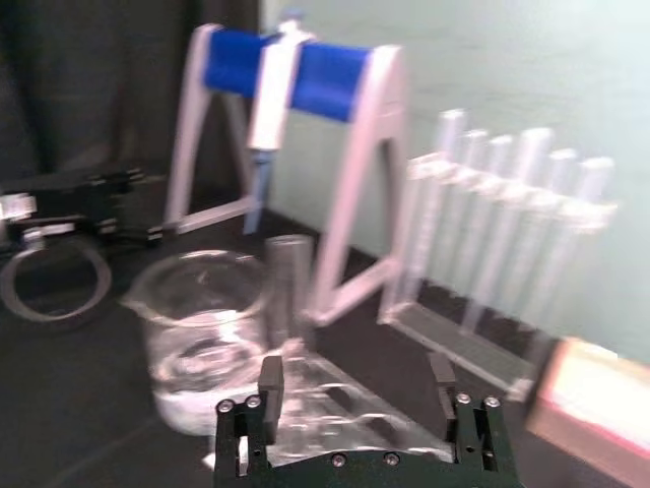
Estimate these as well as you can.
In camera coordinates, the point at (165, 173) has a depth of 793 millimeters.
In camera coordinates, the point at (188, 342) has a depth of 259 millimeters.
In camera coordinates, the point at (609, 399) has a depth of 315 millimeters.
In camera coordinates, the point at (208, 167) has a depth of 982 millimeters.
